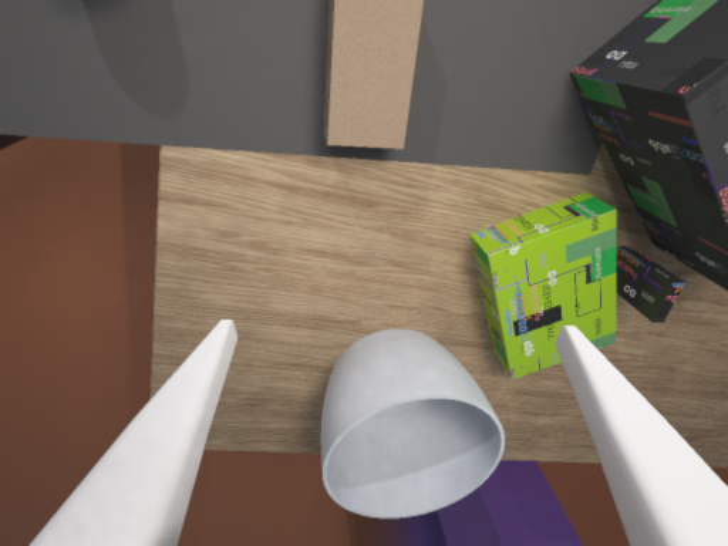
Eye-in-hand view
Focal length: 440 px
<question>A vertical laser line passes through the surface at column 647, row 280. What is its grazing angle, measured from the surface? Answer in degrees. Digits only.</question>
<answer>0</answer>
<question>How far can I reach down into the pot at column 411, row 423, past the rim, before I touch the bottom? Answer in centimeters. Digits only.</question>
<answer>12</answer>
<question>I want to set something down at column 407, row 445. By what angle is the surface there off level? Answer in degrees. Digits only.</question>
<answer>78</answer>
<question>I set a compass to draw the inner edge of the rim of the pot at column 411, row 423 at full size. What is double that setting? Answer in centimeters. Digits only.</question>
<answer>18</answer>
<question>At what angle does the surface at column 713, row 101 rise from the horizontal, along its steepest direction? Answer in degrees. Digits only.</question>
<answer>0</answer>
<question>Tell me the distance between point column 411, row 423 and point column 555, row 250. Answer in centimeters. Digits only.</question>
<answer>29</answer>
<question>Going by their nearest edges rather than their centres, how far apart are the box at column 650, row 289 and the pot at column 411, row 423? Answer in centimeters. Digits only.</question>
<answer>19</answer>
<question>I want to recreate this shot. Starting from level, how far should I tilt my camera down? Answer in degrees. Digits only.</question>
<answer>58</answer>
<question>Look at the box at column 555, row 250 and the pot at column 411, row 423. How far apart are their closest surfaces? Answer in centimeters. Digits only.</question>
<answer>5</answer>
